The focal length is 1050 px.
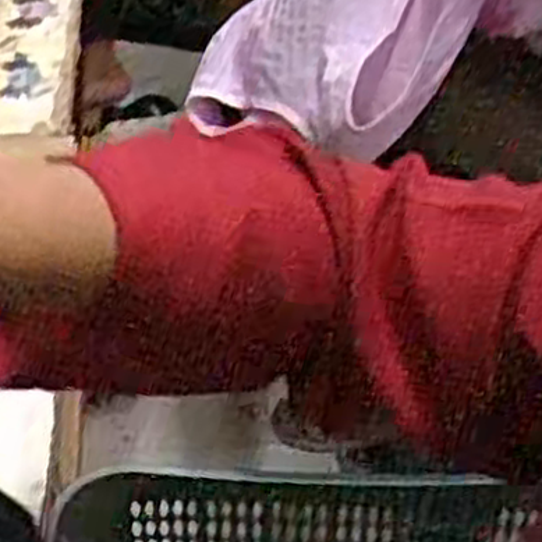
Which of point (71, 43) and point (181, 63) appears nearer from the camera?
point (71, 43)

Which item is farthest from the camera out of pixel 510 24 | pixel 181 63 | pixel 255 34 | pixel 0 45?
pixel 181 63

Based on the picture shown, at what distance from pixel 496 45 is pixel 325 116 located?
0.148 metres

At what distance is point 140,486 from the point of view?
3.400 ft

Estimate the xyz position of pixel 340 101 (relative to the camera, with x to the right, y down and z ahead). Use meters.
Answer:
(0.057, -0.140, 0.876)

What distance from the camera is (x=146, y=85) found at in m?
1.806

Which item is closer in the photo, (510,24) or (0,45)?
(0,45)

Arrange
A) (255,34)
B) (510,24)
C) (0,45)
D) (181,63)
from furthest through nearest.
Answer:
(181,63) > (255,34) > (510,24) > (0,45)

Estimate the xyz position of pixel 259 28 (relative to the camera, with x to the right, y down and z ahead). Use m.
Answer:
(-0.011, -0.231, 1.008)

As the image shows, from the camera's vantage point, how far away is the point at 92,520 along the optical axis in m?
1.054

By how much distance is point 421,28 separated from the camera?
88.0 centimetres

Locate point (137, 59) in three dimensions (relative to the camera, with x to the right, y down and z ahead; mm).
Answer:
(-222, -350, 1736)

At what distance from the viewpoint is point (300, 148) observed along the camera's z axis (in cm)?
39.3

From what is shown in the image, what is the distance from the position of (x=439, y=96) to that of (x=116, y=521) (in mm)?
529

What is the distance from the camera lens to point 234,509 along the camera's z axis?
3.493 ft

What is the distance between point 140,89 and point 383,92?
0.988 metres

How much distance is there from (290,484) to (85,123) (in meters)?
0.921

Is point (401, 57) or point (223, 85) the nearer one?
point (401, 57)

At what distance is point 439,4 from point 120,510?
575 millimetres

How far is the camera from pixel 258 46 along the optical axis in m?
1.007

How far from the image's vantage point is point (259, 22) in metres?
1.008

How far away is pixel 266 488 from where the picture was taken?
1046 mm

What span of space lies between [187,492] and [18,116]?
48.1 centimetres
